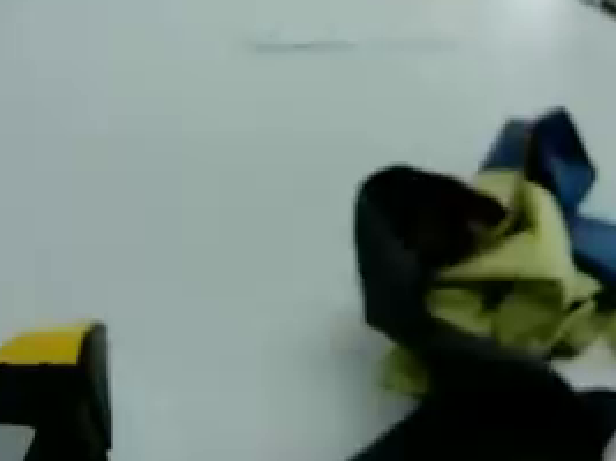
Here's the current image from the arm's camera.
[request] The spot at (367,310) is how far from the camera?
[reply] Somewhere near 24.7 centimeters.
[request] how much deeper in the frame is the spot at (213,42) than the spot at (335,291)
[reply] My estimate is 25.1 centimeters.
[request] please estimate depth for the spot at (483,282)
[reply] Somewhere near 26.5 centimeters.
